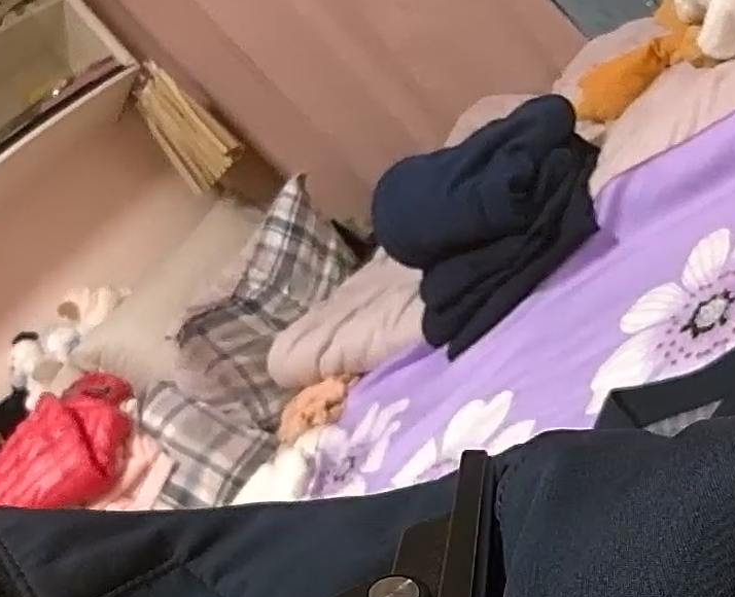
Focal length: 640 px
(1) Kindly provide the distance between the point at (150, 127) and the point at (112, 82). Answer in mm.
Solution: They're about 215 mm apart.
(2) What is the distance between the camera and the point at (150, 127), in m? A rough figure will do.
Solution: The point at (150, 127) sits about 1.95 m away.
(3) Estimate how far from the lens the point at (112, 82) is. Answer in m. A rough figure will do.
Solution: Approximately 1.78 m.
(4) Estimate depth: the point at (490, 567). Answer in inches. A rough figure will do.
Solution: 3 in, roughly.
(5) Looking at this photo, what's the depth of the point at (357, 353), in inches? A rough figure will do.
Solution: The camera is 43 in from the point at (357, 353).
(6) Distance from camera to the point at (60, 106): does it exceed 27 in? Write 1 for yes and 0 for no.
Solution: 1
